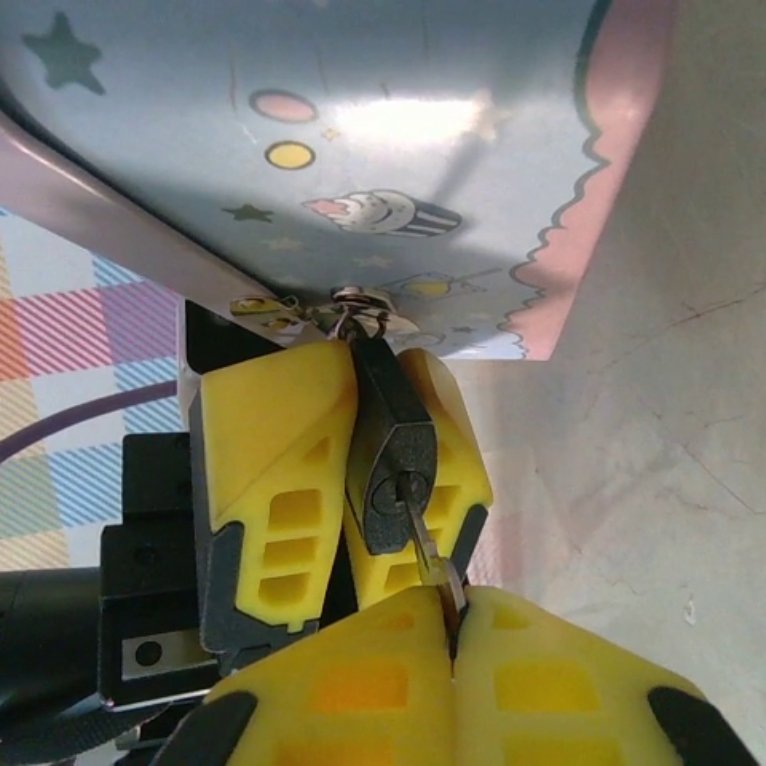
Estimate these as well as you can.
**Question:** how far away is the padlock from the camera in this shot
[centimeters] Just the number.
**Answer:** 10.8

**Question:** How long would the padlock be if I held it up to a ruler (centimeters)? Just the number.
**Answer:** 4.1

